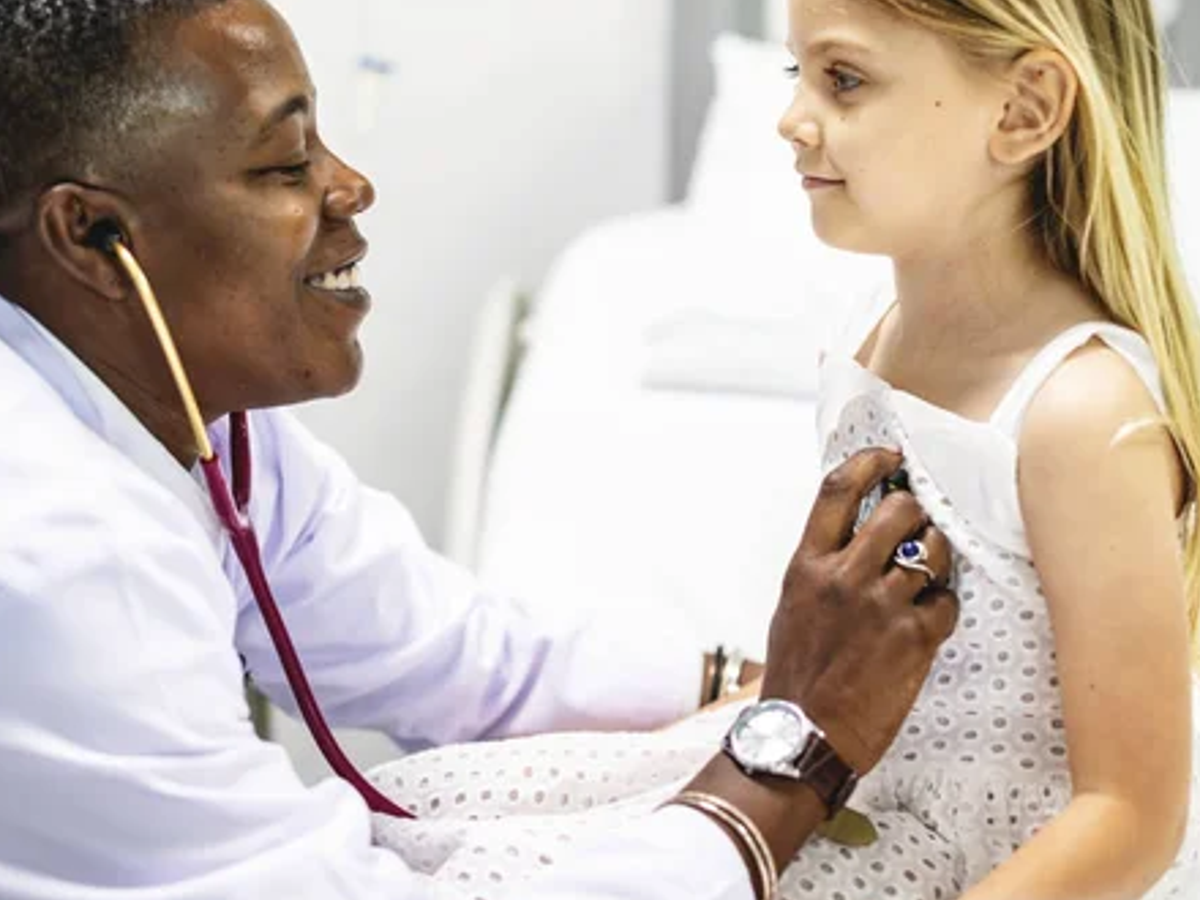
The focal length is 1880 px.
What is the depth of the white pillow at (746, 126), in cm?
258.4
